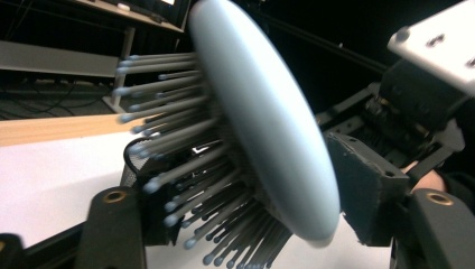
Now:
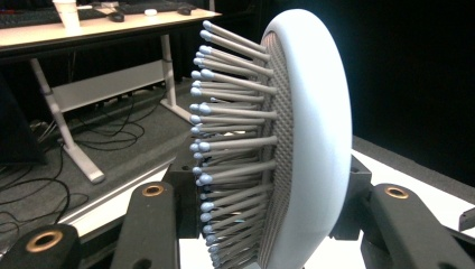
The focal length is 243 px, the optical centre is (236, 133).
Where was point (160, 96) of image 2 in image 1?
[103, 94]
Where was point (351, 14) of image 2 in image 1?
[293, 68]
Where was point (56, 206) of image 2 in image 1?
out of view
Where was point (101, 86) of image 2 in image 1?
[42, 58]
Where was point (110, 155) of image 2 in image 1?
hidden
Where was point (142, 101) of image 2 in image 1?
[82, 92]
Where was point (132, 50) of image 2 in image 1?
[91, 38]
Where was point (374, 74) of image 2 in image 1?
hidden
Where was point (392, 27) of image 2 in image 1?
[320, 87]
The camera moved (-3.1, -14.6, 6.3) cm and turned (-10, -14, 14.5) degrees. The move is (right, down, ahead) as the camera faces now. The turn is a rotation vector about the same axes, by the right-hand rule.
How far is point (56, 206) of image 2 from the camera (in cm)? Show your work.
Same point in image 1: out of view, so can't triangulate
Depth: about 114.3 cm
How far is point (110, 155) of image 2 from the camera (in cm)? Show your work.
Same point in image 1: hidden, so can't triangulate
Depth: about 143.2 cm
